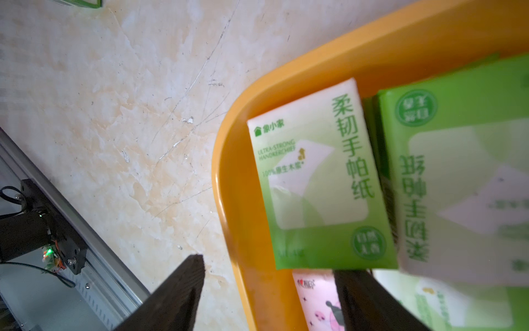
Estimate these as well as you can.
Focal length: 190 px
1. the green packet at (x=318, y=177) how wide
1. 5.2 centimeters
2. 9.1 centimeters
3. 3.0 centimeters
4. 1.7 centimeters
1
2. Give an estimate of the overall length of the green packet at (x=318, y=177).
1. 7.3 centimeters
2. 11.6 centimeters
1
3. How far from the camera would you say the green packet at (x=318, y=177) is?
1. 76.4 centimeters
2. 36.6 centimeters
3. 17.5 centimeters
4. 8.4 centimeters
4
